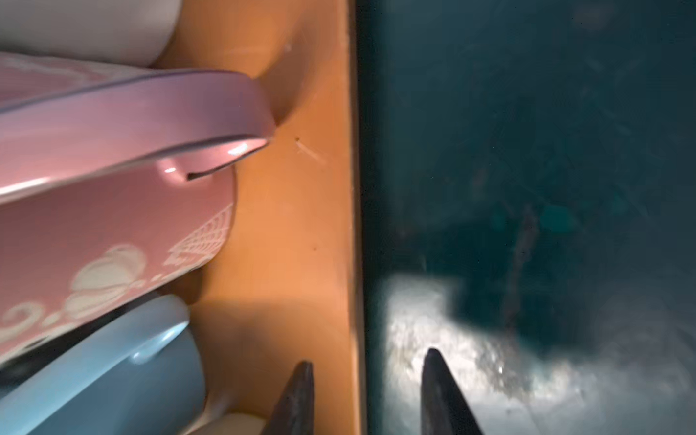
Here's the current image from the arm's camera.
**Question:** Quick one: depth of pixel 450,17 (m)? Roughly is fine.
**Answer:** 0.09 metres

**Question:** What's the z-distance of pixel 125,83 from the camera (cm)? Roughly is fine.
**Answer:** 6 centimetres

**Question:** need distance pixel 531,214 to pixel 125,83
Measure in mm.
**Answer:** 103 millimetres

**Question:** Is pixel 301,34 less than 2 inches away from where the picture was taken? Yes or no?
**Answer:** no

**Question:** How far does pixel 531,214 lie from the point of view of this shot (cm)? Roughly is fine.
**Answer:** 9 centimetres

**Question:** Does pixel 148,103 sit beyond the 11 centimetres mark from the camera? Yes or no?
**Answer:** no

